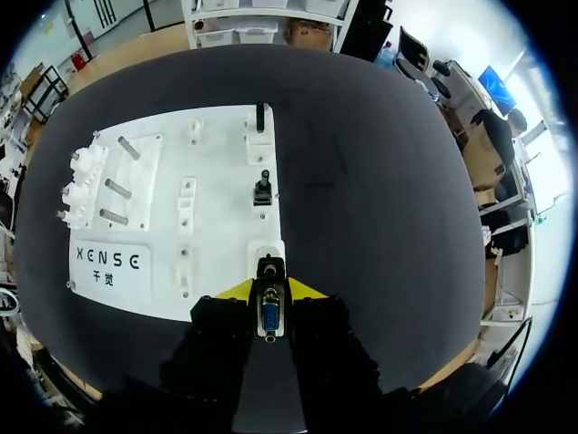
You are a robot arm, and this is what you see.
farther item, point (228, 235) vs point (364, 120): Point (364, 120)
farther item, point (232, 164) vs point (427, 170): Point (427, 170)
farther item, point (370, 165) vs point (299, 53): Point (299, 53)
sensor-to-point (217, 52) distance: 10.0 inches
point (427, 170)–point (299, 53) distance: 12.9 inches
